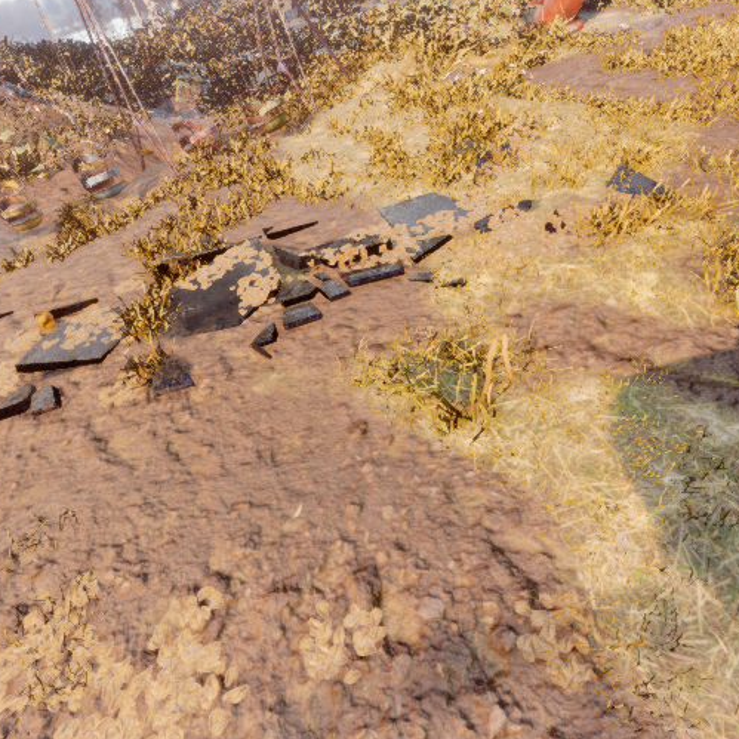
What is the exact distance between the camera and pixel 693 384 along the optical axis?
530 centimetres

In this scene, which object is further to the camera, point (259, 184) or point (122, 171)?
point (122, 171)

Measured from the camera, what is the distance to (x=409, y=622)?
4046 millimetres

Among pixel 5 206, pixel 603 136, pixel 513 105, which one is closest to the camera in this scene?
pixel 603 136

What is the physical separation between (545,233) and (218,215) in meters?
7.35

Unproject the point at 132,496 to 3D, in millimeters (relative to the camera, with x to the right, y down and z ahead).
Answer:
(-2720, 1441, 5461)

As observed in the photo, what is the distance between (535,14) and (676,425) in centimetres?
2362

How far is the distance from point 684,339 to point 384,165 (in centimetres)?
830

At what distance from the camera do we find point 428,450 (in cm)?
552

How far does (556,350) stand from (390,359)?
86.8 inches

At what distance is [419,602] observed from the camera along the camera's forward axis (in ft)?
13.6

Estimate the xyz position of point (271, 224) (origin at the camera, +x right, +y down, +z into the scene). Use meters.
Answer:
(-2.30, -3.43, 10.86)

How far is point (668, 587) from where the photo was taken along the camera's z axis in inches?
157

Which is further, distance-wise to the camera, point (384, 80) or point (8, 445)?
point (384, 80)

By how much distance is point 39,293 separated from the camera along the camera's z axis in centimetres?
1040

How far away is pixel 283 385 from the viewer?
6806 millimetres

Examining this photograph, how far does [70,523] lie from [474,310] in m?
5.91

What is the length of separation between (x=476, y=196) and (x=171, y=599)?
8.95 metres

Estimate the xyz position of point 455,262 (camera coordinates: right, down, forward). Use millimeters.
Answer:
(1449, -1831, 7978)

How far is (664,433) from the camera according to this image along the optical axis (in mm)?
4934

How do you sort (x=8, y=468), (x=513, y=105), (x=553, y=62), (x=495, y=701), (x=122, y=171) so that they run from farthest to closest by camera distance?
(x=122, y=171) → (x=553, y=62) → (x=513, y=105) → (x=8, y=468) → (x=495, y=701)

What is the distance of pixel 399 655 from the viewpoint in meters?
3.89

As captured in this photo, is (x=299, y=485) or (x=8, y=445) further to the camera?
(x=8, y=445)
